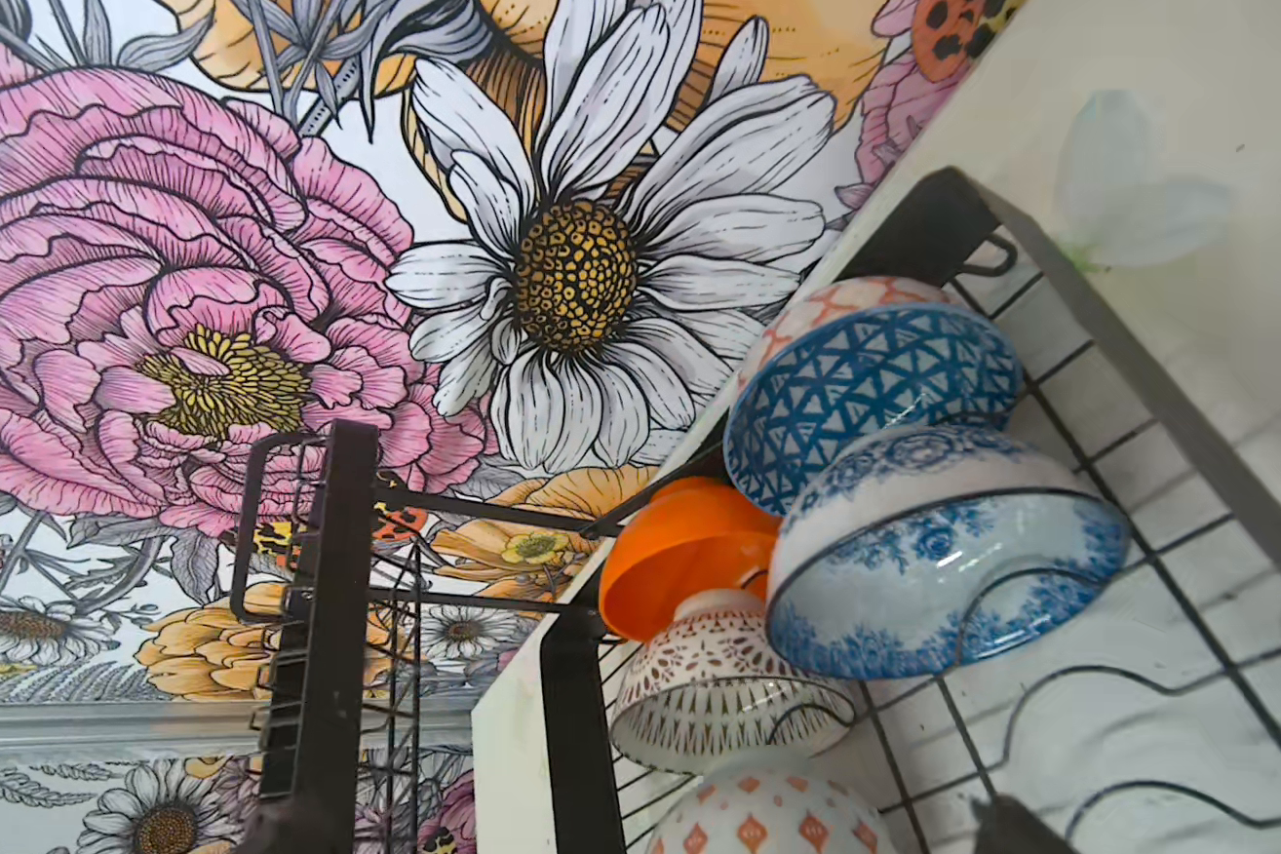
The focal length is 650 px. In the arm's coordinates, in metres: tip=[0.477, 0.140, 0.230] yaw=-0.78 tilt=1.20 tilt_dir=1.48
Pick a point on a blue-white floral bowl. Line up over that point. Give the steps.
Blue-white floral bowl: at (950, 544)
Where the gripper would land: (1227, 762)
Gap right in the image ≈ -0.067 m
Gap up in the image ≈ 0.074 m
Image right, in the arm's axes = (cos(yaw), sin(yaw)) = (cos(-0.78), sin(-0.78)) = (0.711, -0.703)
Image up, in the arm's axes = (-sin(yaw), cos(yaw)) = (0.703, 0.711)
Move = gap right × image right + gap up × image up = -0.067 × (0.711, -0.703) + 0.074 × (0.703, 0.711) = (0.004, 0.100) m
New position = tip + move = (0.477, 0.140) + (0.004, 0.100) = (0.481, 0.240) m
Length of the move = √(0.004² + 0.100²) = 0.100 m
Lined up to begin with (within 0.02 m)? 0.100 ≥ 0.02, so no
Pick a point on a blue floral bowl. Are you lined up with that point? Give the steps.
Blue floral bowl: at (916, 362)
Where the gripper would land: (1227, 762)
Gap right in the image ≈ -0.032 m
Gap up in the image ≈ 0.120 m
Image right, in the arm's axes = (cos(yaw), sin(yaw)) = (cos(-0.78), sin(-0.78)) = (0.711, -0.703)
Image up, in the arm's axes = (-sin(yaw), cos(yaw)) = (0.703, 0.711)
Move = gap right × image right + gap up × image up = -0.032 × (0.711, -0.703) + 0.120 × (0.703, 0.711) = (0.062, 0.108) m
New position = tip + move = (0.477, 0.140) + (0.062, 0.108) = (0.539, 0.248) m
Length of the move = √(0.062² + 0.108²) = 0.125 m
Lined up (within 0.02 m)? 0.125 ≥ 0.02, so no
